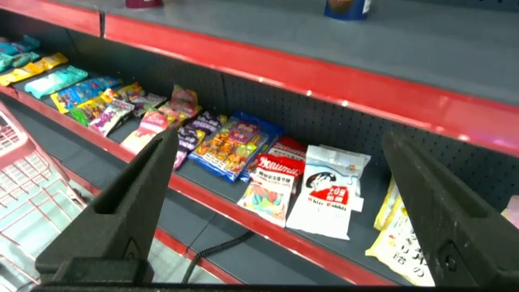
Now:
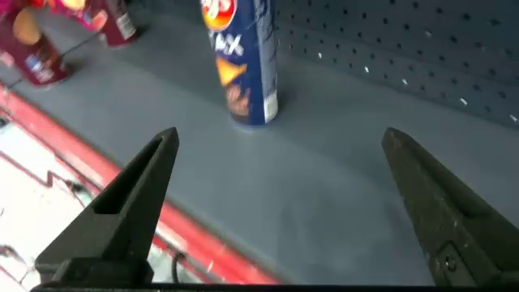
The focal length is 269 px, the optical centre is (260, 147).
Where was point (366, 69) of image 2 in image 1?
out of view
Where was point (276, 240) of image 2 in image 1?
[420, 64]
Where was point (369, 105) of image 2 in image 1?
[441, 14]
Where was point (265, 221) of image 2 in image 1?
[403, 57]
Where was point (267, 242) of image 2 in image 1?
[413, 64]
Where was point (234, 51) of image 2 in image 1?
out of view
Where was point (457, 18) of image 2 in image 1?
out of view
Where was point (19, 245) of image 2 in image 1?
[16, 263]
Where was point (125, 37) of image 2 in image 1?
out of view
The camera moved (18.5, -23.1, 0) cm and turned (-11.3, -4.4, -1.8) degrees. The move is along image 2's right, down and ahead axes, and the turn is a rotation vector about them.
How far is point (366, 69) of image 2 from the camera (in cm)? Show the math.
Match in image 1: out of view, so can't triangulate
Depth by eye ≈ 38.3 cm
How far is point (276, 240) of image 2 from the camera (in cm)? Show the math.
Match in image 1: (420, 64)
Lens distortion: small
With the camera's turn undone = (420, 64) rotated by (11.3, 4.4, 1.8) degrees = (469, 1)
Shift in y = 1 − 240 = -239 px
Pixels from centre = 1 − 147 = -146 px
Depth = (focal length × move down − pixels from centre × move ahead) / shift = (269 × (-23.1) − (-146) × 0) / (-239) = (-6213.9 − 0) / (-239) = -6213.9 / (-239) = 26.0 cm
